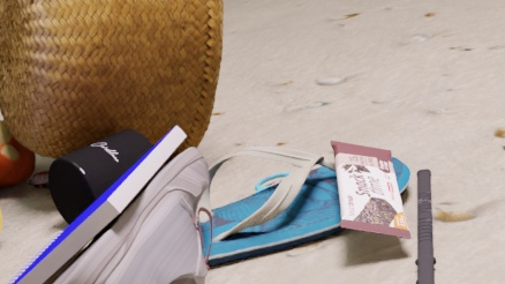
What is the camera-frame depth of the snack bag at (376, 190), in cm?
87.7
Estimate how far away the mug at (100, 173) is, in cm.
103.8
